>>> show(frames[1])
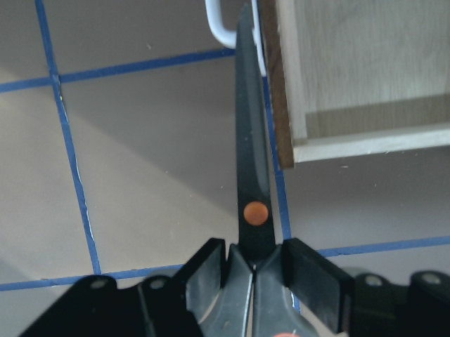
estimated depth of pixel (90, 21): 36 centimeters
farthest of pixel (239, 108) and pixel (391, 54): Pixel (391, 54)
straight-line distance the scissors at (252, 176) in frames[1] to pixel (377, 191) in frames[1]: 28 centimeters
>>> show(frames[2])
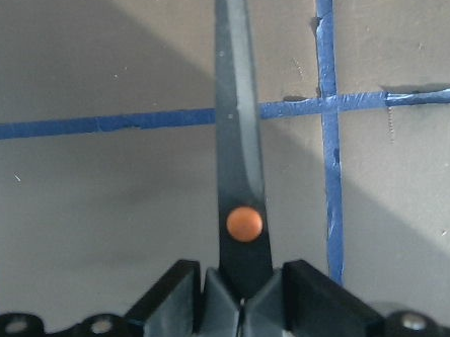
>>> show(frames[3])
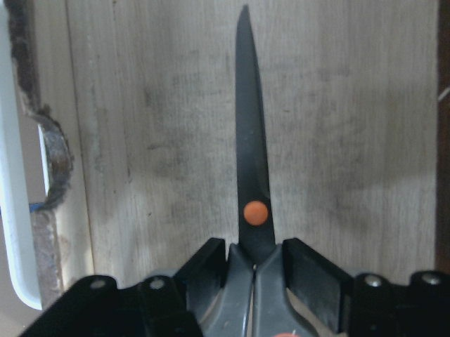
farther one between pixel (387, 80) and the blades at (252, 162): Pixel (387, 80)
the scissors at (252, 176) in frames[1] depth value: 14 centimeters
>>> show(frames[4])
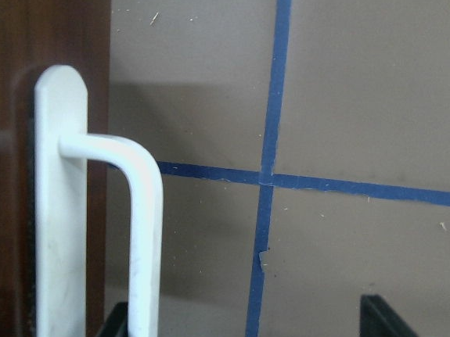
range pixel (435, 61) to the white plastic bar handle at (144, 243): 23 centimeters
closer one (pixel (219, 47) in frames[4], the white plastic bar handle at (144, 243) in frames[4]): The white plastic bar handle at (144, 243) in frames[4]
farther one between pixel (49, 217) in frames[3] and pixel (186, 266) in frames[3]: Pixel (49, 217) in frames[3]
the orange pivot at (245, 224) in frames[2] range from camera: 14 centimeters
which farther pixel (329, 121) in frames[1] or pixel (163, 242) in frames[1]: Pixel (163, 242) in frames[1]
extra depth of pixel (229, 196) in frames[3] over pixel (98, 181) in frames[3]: 4 centimeters
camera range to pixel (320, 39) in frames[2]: 29 centimeters
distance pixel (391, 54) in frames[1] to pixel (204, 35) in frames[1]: 20 centimeters
